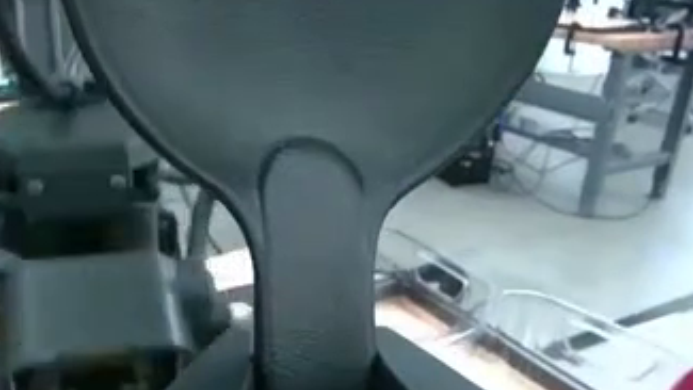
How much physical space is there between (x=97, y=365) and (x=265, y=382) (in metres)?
0.085

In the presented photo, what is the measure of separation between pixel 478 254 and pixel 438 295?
2.240 metres

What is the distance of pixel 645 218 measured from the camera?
3415 mm

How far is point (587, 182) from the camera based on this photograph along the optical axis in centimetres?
345.7

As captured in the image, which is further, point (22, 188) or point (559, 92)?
point (559, 92)

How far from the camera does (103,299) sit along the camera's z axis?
16.5 cm

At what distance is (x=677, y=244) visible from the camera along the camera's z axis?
3172 mm

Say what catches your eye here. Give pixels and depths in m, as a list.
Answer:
- black spoon (316, 41): 0.097 m

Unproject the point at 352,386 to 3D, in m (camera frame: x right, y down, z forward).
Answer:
(0.001, 0.025, 0.091)

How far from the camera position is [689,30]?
138.19 inches

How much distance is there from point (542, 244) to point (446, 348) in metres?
2.484

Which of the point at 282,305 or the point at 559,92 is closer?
the point at 282,305

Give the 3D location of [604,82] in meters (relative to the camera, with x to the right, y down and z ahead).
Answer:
(1.177, -0.514, 3.432)

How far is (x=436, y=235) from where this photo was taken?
3080 millimetres

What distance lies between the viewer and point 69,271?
0.168 m

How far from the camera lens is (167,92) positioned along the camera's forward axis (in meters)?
0.093

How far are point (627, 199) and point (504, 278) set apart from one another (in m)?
1.223

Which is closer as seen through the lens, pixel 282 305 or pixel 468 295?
pixel 282 305
